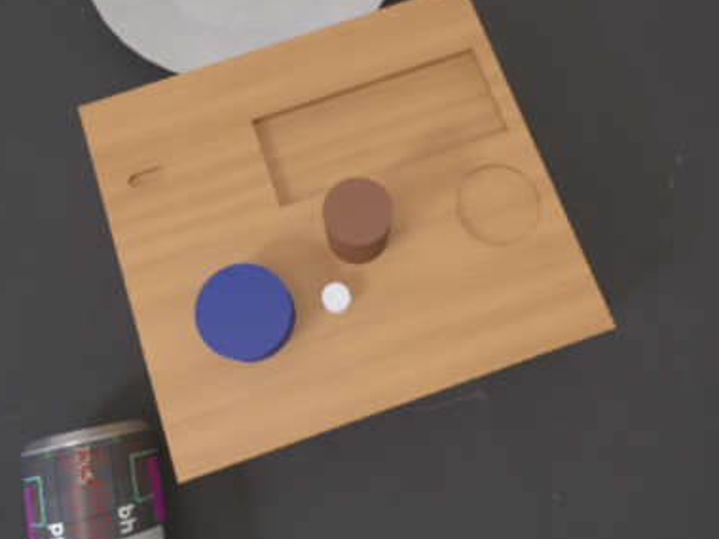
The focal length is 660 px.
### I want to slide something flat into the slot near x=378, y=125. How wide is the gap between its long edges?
About 42 mm.

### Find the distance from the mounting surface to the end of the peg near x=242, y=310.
About 19 mm.

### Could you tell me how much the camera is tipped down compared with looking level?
About 79°.

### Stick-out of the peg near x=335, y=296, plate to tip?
About 8 mm.

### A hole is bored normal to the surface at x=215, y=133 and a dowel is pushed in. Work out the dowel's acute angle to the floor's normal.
About 0°.

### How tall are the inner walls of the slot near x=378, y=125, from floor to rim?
About 5 mm.

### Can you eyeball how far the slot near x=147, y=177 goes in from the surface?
About 3 mm.

